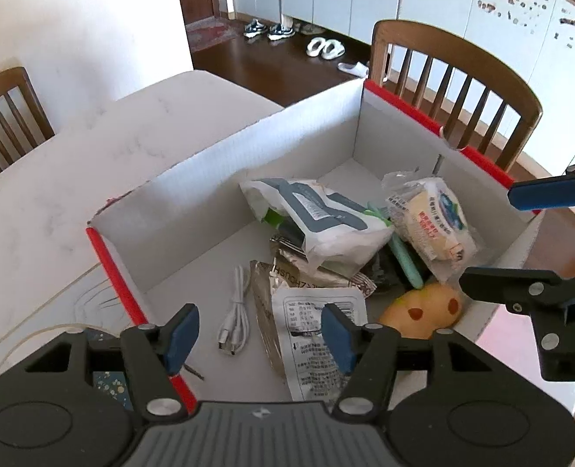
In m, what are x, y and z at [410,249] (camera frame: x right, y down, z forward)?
(0.100, 0.013, 0.251)

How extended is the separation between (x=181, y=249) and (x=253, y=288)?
72 millimetres

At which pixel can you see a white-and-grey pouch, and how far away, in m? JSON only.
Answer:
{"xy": [316, 217], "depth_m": 0.223}

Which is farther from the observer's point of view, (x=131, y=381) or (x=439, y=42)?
(x=439, y=42)

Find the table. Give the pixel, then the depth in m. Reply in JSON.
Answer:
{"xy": [24, 212], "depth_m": 0.329}

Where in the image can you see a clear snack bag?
(430, 221)

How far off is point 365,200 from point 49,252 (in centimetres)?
35.5

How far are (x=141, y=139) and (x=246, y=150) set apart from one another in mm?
235

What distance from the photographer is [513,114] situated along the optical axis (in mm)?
1281

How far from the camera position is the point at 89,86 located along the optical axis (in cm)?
91.3

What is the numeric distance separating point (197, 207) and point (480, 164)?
234mm

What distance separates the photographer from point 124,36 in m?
0.886

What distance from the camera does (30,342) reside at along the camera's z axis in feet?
0.781

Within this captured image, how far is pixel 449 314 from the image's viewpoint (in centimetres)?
21.5

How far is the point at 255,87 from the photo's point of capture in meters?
1.829

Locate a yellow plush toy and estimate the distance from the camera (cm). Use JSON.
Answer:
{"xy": [423, 310], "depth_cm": 21.8}

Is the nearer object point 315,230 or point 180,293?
point 315,230

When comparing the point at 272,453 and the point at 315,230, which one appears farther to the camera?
the point at 315,230

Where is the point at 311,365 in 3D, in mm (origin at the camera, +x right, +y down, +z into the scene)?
(17, 91, 212)

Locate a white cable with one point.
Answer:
(235, 317)

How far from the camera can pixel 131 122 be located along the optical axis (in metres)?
0.422

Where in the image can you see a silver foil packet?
(316, 326)

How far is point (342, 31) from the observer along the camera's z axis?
188.2cm
